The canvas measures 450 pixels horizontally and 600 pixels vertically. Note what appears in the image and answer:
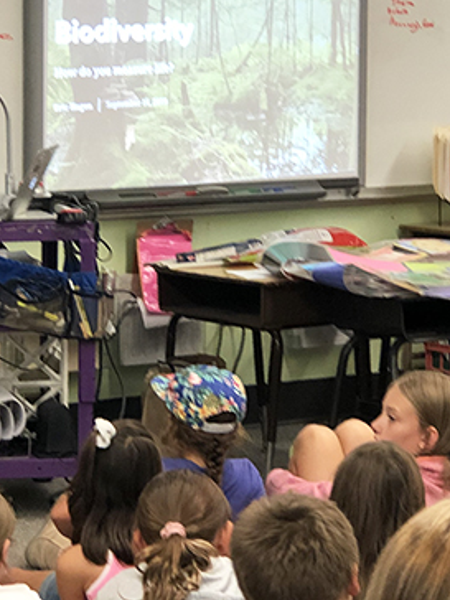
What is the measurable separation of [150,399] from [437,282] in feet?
5.10

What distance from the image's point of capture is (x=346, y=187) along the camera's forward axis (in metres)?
6.06

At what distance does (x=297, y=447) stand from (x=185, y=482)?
1.11m

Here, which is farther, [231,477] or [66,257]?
[66,257]

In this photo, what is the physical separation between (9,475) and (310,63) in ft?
6.84

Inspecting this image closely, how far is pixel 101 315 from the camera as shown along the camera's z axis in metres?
4.64

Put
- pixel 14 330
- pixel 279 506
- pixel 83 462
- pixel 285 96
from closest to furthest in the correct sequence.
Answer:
pixel 279 506 < pixel 83 462 < pixel 14 330 < pixel 285 96

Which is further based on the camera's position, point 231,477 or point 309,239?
point 309,239

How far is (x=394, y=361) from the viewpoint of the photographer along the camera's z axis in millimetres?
5368

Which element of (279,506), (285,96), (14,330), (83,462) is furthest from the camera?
(285,96)

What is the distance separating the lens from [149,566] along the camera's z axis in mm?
2523

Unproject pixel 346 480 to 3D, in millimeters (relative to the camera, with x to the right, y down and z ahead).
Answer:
(211, 312, 2810)

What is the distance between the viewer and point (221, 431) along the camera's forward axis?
3355 millimetres

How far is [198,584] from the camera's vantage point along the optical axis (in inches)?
99.5

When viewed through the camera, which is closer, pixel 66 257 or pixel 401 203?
pixel 66 257

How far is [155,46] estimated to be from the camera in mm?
5598

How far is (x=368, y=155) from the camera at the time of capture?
6.11 metres

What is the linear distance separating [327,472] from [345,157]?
2516 millimetres

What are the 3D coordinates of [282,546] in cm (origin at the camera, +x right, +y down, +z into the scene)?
(7, 32, 209)

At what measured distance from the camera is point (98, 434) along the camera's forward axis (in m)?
3.06

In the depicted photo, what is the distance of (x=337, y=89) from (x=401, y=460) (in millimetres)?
3384

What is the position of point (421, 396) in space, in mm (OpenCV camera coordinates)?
(414, 203, 3424)

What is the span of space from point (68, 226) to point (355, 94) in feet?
5.89
